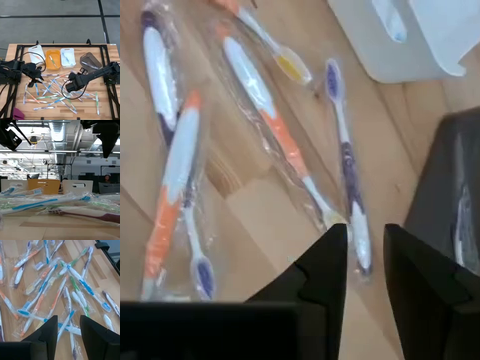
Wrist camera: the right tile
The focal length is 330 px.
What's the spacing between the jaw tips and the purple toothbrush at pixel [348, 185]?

~0.165 m

